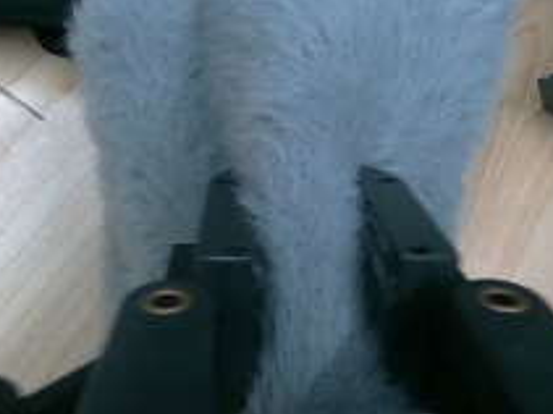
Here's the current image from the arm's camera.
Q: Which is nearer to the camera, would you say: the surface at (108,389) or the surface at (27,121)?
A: The nearer one is the surface at (108,389).
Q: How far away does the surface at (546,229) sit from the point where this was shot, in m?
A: I'd say 0.195 metres.
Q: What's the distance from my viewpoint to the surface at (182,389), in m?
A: I'd say 0.060 metres.
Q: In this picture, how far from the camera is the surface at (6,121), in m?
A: Roughly 0.166 metres from the viewpoint.
